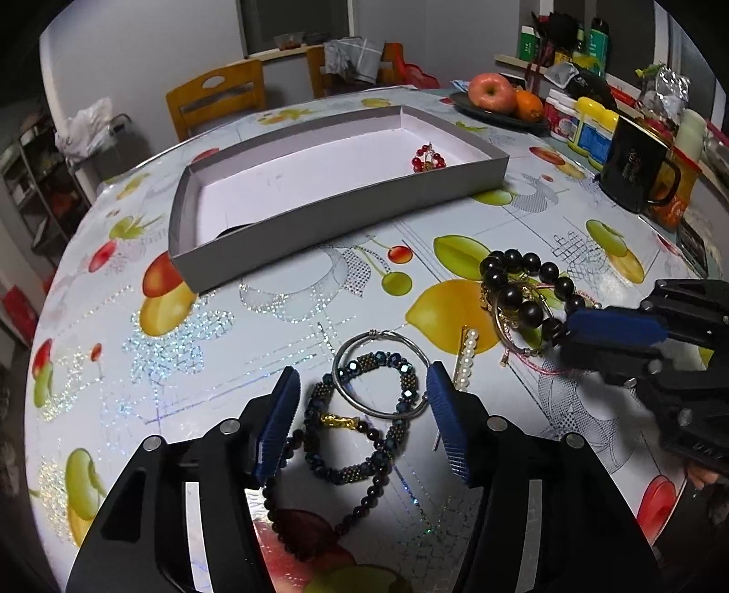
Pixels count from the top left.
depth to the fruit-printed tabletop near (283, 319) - 161 mm
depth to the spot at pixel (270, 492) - 102 mm
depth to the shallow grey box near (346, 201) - 177 mm
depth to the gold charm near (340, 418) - 123 mm
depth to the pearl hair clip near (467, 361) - 135 mm
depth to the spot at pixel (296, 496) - 102 mm
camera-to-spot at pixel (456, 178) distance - 205 mm
